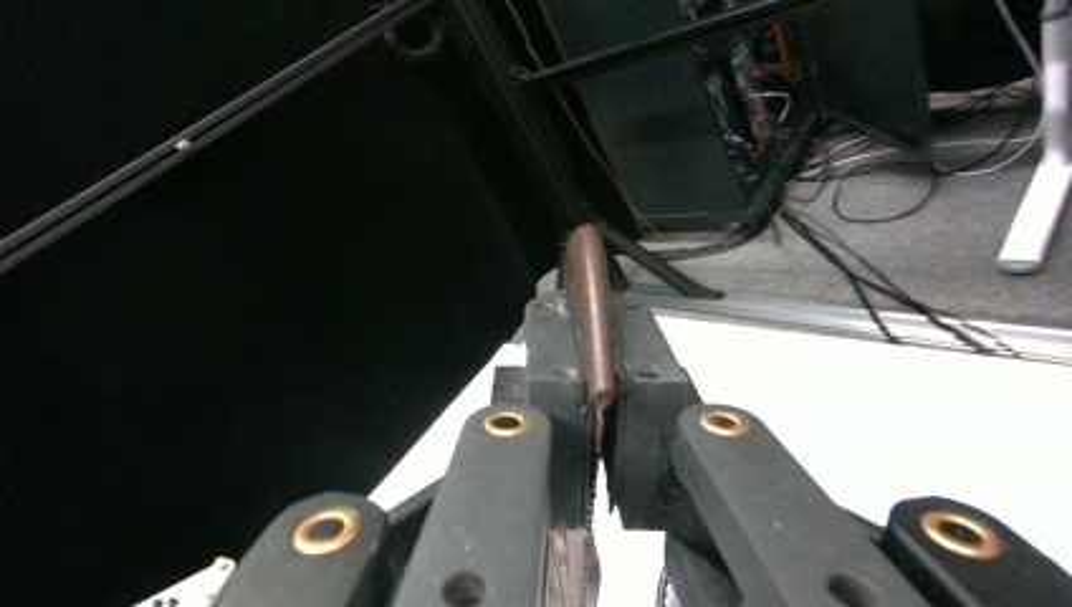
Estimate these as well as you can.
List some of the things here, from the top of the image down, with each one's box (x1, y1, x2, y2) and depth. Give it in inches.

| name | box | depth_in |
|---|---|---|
| white metal leg | [996, 0, 1072, 273] | 45.2 |
| black metal stand | [445, 0, 723, 298] | 56.7 |
| black metal stand | [0, 0, 432, 273] | 36.2 |
| black cable | [930, 83, 1039, 132] | 63.0 |
| black cable | [781, 210, 1014, 354] | 44.9 |
| black cable | [652, 212, 771, 261] | 65.6 |

